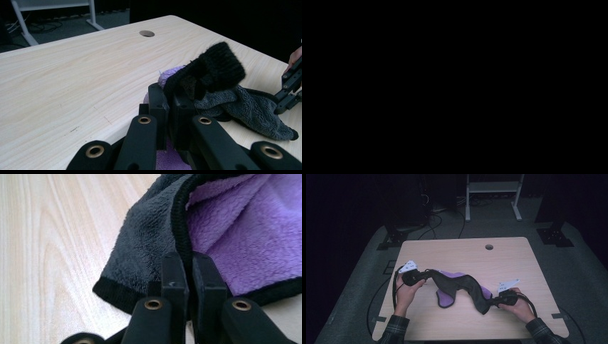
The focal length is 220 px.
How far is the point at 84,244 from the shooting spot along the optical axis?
162mm

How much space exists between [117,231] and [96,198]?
0.139 ft

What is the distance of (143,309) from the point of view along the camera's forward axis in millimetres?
67

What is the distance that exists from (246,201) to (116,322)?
100 mm

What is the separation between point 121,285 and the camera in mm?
115

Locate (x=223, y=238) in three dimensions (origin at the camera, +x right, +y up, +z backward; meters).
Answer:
(0.043, 0.012, -0.128)

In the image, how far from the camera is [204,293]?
0.071 meters

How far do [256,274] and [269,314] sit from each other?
0.71 inches

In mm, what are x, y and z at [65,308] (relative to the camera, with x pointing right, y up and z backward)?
(-53, -30, -141)

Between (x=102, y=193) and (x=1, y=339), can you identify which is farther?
(x=102, y=193)

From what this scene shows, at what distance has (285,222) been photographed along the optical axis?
0.109m

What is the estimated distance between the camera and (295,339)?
101mm

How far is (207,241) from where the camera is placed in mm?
120

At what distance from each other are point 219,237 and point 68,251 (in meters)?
0.106

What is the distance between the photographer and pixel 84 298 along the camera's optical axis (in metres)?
0.140

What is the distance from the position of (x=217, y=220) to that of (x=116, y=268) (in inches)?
2.44

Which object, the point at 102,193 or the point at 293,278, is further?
the point at 102,193

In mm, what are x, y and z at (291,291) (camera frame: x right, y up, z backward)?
(61, -14, -92)

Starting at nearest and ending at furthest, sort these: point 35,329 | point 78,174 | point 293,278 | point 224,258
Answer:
point 293,278 → point 224,258 → point 35,329 → point 78,174

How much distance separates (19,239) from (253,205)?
17.7 cm

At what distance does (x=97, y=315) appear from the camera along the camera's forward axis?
133 millimetres

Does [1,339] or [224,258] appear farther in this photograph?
[1,339]

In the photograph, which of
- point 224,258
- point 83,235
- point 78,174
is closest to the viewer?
point 224,258
